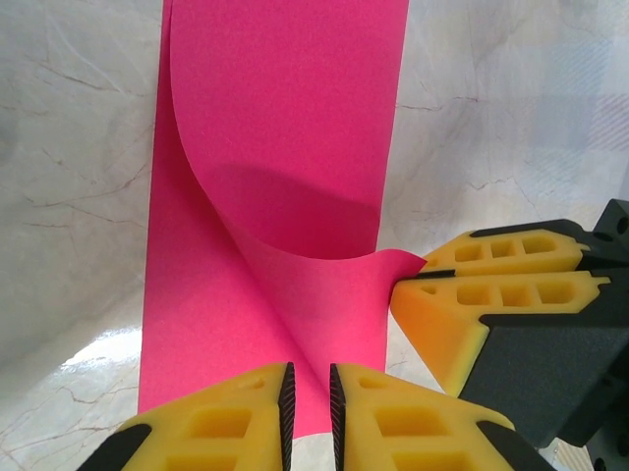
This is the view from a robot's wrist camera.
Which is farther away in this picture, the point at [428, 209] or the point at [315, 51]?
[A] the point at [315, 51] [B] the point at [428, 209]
B

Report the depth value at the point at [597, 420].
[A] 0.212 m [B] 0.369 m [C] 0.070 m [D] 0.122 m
D

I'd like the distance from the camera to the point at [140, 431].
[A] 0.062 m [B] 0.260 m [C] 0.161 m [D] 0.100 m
A

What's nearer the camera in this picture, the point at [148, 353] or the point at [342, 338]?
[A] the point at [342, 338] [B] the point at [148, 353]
B

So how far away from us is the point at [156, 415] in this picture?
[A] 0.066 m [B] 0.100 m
A

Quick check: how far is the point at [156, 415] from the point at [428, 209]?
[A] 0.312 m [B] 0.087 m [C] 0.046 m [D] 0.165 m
D

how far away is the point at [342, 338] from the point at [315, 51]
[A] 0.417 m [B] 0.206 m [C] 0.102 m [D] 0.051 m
C

